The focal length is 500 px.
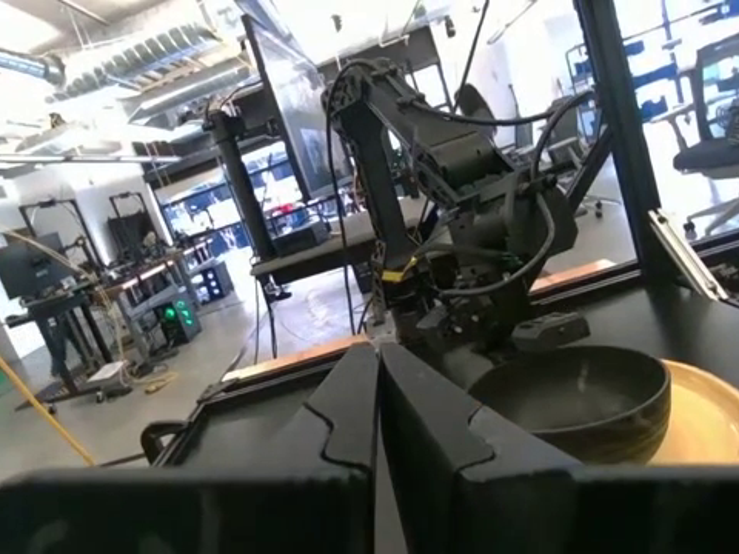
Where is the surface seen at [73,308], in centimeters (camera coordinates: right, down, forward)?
(-254.2, 27.0, 407.1)

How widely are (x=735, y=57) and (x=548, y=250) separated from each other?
3.565 m

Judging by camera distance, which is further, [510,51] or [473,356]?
[510,51]

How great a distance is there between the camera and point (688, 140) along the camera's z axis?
3.333m

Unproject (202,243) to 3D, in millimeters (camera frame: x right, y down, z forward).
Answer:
(-1852, -365, 5386)

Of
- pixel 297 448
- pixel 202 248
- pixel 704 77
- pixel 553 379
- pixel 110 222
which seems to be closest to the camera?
pixel 297 448

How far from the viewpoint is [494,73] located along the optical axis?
5086 mm

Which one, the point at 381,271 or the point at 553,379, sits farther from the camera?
the point at 381,271

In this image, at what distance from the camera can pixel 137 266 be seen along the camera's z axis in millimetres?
4770

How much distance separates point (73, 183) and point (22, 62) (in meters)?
1.807

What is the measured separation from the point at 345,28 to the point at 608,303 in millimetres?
5039

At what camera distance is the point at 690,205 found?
332.5 centimetres

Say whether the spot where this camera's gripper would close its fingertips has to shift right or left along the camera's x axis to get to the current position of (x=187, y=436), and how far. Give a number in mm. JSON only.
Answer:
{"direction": "left", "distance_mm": 270}

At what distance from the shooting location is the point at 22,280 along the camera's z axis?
3742mm

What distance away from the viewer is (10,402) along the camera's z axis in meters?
4.683

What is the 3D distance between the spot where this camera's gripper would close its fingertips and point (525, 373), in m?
0.375

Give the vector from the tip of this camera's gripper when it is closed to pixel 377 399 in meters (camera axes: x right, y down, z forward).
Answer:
(-0.001, 0.000, -0.029)

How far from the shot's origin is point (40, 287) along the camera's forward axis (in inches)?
151.69

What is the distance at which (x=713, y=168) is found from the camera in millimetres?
3049

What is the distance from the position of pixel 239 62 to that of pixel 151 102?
3.268ft

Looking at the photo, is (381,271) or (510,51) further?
(510,51)

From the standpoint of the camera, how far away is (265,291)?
1325 millimetres

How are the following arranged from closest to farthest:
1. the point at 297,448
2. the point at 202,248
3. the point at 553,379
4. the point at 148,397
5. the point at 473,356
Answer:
the point at 297,448
the point at 553,379
the point at 473,356
the point at 148,397
the point at 202,248

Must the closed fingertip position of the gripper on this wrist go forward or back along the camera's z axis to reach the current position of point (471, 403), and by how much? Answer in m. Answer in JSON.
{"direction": "back", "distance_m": 0.034}

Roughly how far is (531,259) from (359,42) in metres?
5.236

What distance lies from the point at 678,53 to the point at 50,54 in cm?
458.8

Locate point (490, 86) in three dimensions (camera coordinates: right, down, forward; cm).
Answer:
(120.4, -191.5, 512.3)
